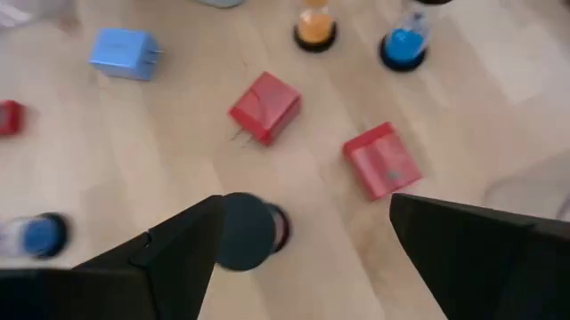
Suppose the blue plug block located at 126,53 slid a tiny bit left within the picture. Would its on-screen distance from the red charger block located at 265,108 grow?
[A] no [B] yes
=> B
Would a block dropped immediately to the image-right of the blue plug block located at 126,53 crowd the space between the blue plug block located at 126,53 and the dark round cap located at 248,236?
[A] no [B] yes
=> B
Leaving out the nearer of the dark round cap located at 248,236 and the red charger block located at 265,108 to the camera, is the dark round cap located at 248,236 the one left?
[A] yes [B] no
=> B
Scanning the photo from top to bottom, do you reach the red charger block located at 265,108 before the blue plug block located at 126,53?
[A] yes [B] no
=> B
